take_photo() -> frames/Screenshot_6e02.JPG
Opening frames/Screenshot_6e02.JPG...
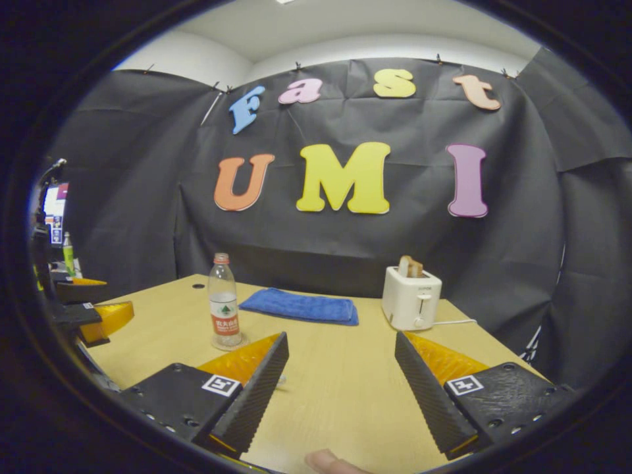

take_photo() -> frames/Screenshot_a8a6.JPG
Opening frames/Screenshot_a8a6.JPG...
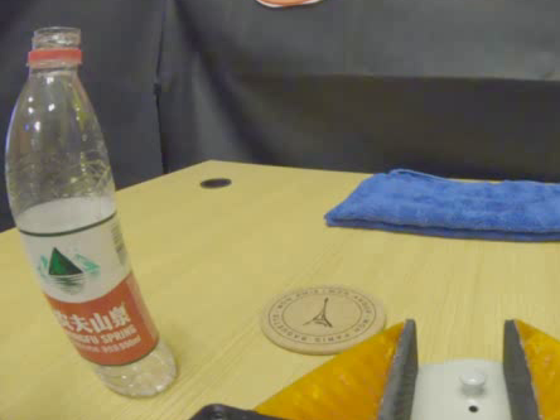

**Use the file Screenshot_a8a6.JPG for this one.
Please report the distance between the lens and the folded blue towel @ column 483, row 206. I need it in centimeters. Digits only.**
45

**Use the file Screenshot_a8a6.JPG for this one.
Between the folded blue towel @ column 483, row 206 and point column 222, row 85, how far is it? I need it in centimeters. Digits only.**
78

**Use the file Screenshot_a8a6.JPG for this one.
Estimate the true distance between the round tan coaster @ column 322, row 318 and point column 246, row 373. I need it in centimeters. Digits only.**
8

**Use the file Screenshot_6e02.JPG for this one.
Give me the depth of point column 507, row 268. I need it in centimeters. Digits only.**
57

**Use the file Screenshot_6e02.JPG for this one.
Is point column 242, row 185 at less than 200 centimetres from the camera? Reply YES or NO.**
YES

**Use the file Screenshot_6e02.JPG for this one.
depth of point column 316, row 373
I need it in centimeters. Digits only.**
34

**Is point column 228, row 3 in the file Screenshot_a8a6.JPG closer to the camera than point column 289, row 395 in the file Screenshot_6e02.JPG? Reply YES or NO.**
NO

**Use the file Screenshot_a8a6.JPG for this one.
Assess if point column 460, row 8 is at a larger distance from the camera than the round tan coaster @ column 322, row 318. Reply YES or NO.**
YES

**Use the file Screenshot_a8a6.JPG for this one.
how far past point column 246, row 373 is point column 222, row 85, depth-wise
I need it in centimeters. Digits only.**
77

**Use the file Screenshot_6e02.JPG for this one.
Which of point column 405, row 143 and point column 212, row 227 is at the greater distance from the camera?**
point column 212, row 227

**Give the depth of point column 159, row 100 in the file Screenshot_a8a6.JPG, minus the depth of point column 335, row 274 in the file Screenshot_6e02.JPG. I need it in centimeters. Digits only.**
28

